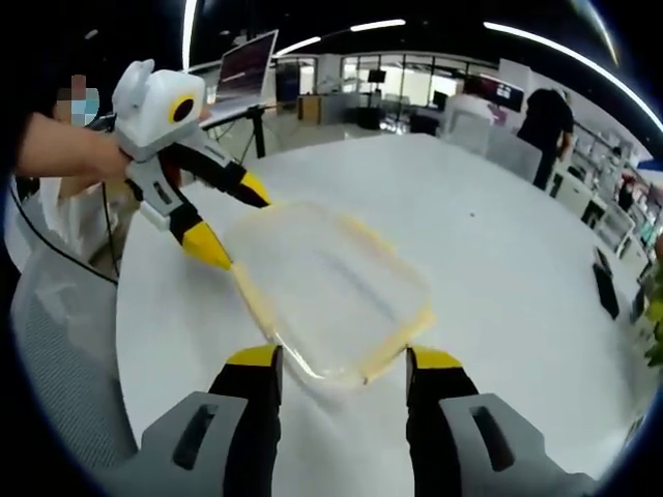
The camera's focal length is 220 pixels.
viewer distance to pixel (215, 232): 29 cm
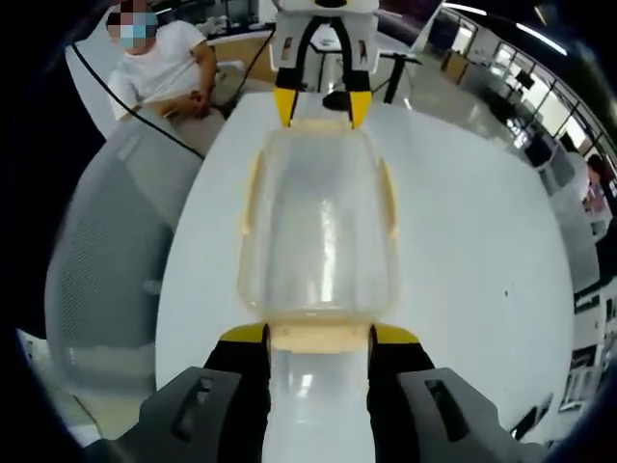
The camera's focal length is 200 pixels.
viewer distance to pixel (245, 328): 10 cm
